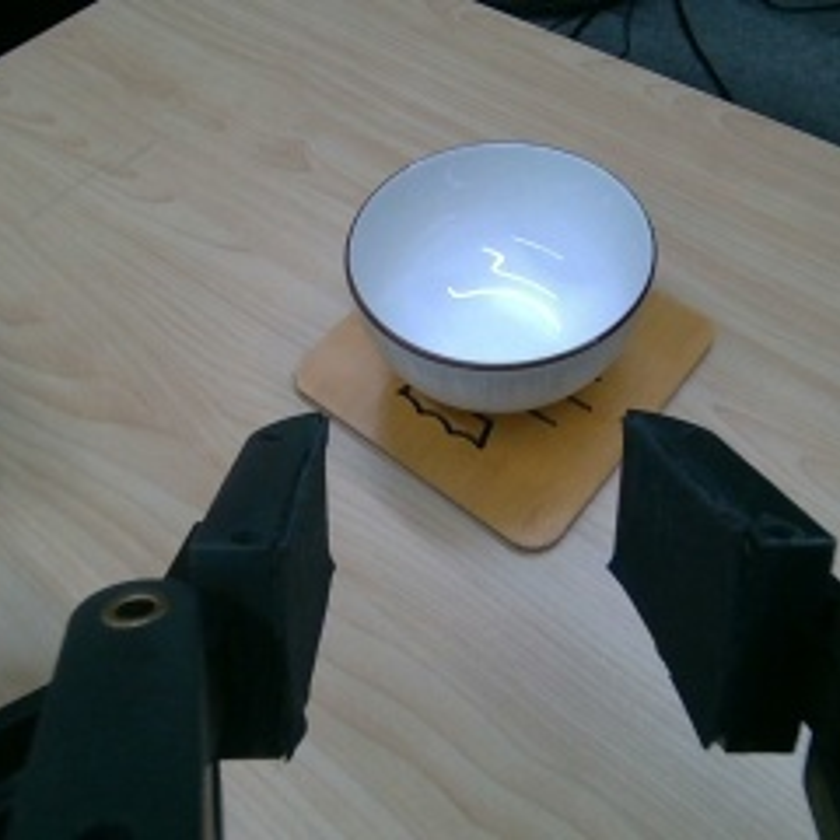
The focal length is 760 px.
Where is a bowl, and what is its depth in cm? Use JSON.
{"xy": [502, 236], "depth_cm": 30.8}
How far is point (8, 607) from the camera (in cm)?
29.6
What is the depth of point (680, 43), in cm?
156.5
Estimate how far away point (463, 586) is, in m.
0.288
